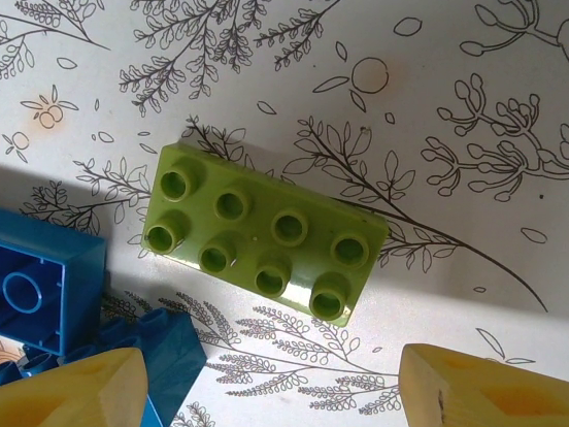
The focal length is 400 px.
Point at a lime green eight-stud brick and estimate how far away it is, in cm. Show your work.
Pixel: (263, 232)
Edges: (151, 195), (369, 275)
Size in the image = √((369 - 151)² + (275 - 195)²) = 232 px
Actual size ≈ 6.3 cm
Depth = focal length · actual size / size in the image = 400 · 6.3 / 232 = 10.9 cm
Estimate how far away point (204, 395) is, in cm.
14.0
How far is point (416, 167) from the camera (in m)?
0.104
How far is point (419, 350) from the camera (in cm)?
8.5
